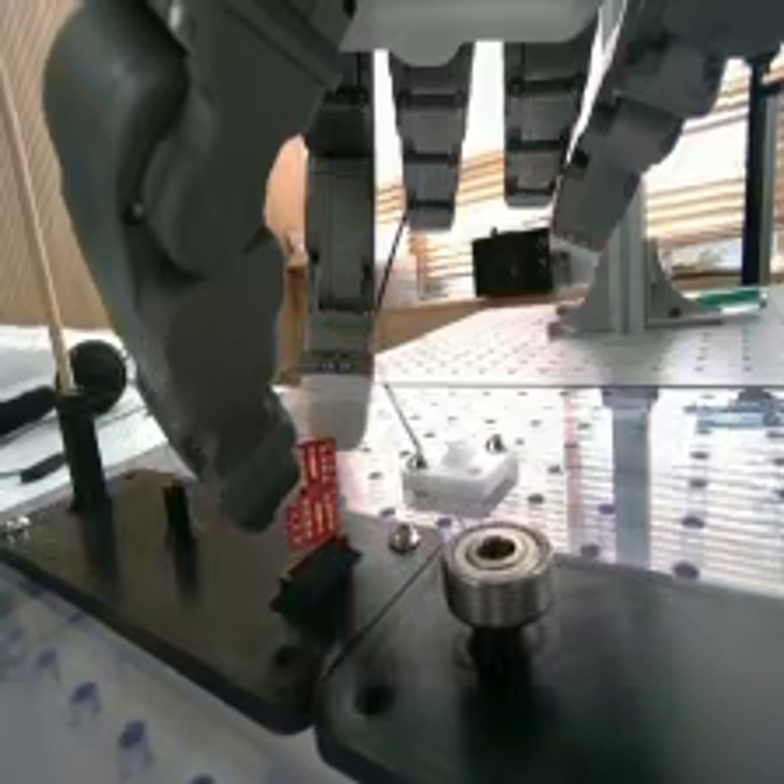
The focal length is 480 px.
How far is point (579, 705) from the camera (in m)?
0.09
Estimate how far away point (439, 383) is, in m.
0.36
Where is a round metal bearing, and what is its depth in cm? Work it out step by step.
Location: (495, 575)
Endpoints: (446, 575), (551, 575)
Span in pixels = 551 - 446 = 105 px
Actual span ~ 2.1 cm
Distance = focal length * actual span / span in pixels = 480 * 2.1 / 105 = 9.6 cm
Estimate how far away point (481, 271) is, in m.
2.62
